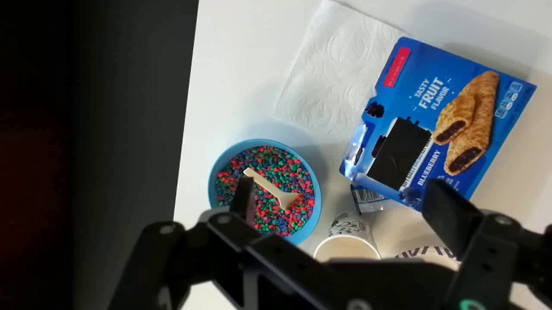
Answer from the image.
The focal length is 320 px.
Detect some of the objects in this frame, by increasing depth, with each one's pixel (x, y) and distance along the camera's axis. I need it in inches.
white paper cup: [349, 236], 15.9 in
blue snack box: [393, 152], 16.9 in
white paper towel: [344, 51], 18.0 in
wooden spoon: [285, 199], 19.0 in

